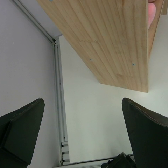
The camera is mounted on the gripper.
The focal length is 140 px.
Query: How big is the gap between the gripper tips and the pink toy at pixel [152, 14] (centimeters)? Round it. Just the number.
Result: 30
